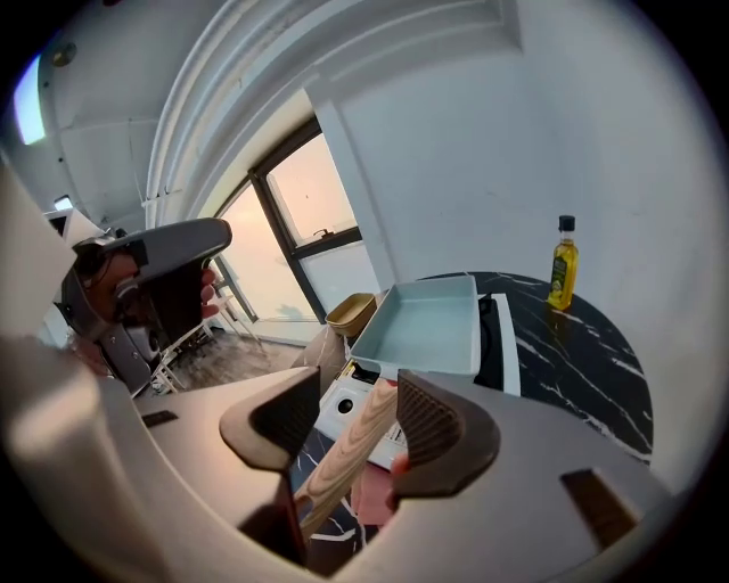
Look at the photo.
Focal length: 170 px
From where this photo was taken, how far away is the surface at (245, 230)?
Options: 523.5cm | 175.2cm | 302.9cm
175.2cm

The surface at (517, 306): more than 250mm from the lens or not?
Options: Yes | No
Yes

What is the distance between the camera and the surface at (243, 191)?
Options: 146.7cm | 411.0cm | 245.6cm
146.7cm

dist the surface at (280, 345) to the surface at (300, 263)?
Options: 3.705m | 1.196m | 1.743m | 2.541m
1.196m

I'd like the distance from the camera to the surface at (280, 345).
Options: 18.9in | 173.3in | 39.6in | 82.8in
82.8in

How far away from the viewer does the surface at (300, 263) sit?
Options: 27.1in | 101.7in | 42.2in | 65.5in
65.5in

